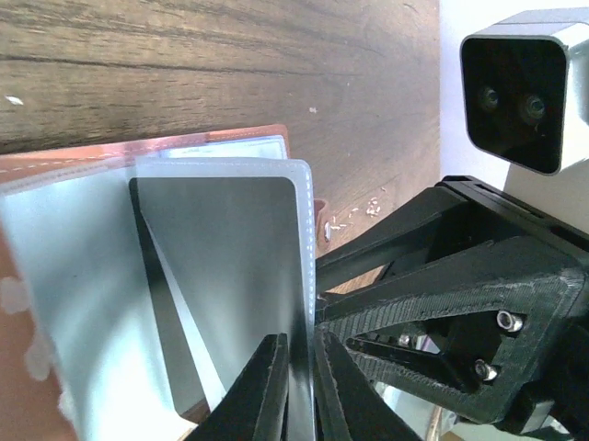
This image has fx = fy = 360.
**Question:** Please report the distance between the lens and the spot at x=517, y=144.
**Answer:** 11.7 cm.

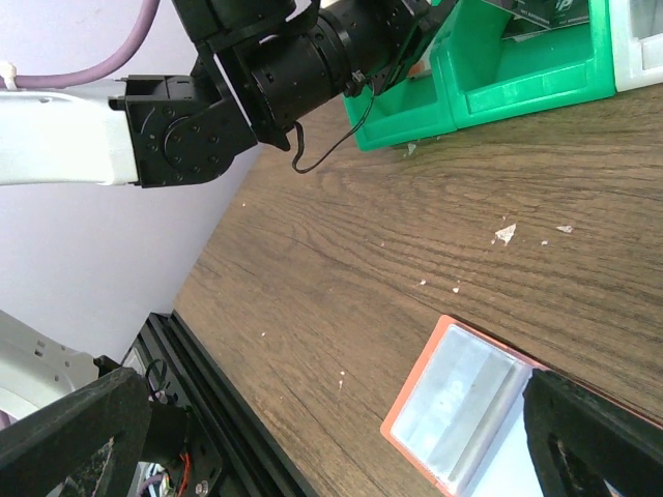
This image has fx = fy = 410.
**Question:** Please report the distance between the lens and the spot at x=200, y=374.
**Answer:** 53.0 cm.

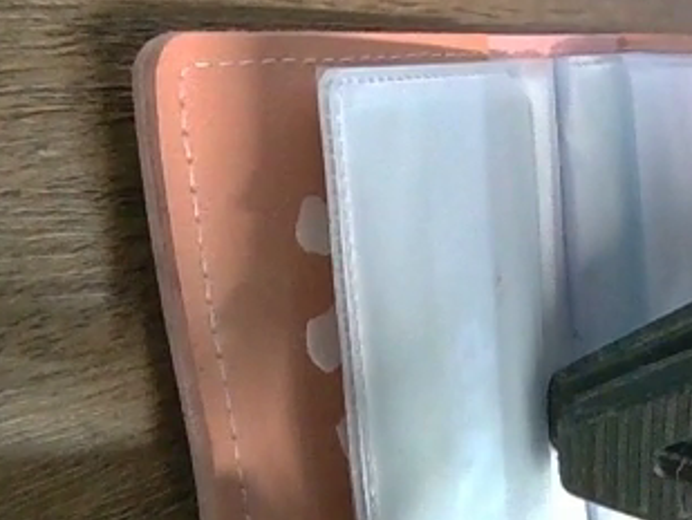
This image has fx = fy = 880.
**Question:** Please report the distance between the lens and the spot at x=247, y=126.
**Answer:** 9.5 cm.

